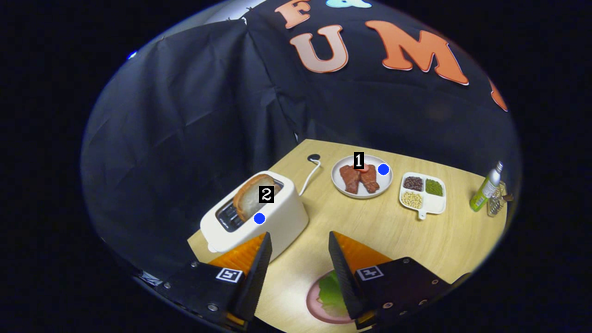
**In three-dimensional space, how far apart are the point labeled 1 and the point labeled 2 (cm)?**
~43.1 cm.

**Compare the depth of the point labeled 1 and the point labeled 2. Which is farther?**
The point labeled 1.

